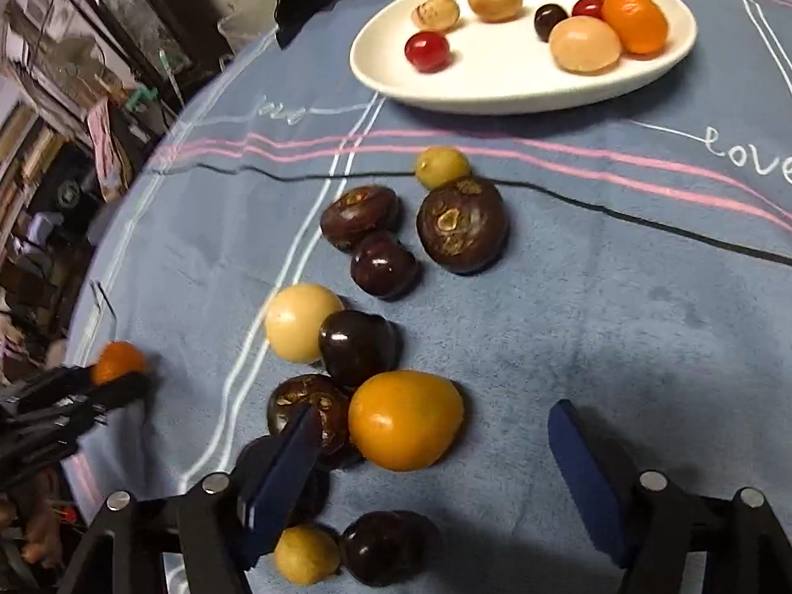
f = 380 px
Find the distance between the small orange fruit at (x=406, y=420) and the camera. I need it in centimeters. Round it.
Somewhere near 12cm.
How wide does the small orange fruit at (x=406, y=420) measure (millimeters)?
43mm, roughly.
